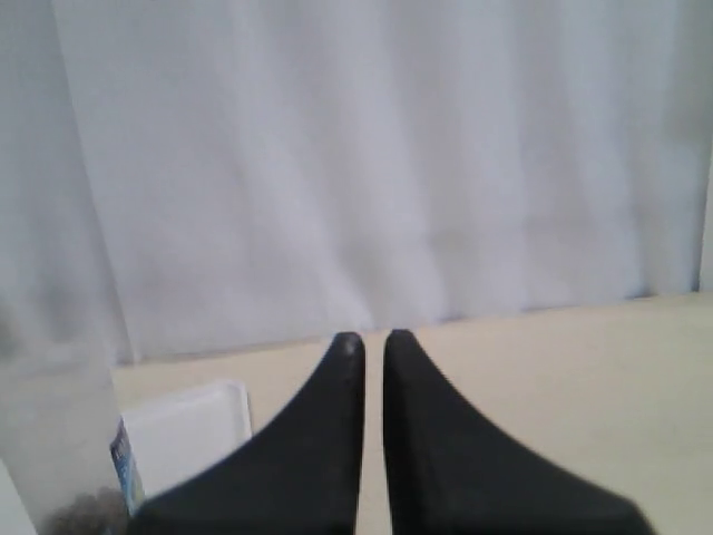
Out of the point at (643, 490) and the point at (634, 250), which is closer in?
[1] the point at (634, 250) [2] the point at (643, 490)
2
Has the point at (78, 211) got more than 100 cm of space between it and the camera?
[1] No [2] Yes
1
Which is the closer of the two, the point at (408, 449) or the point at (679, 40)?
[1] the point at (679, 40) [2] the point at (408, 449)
2
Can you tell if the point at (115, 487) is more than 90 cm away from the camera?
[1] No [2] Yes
1
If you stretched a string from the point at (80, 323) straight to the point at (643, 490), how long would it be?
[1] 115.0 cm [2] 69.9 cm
2
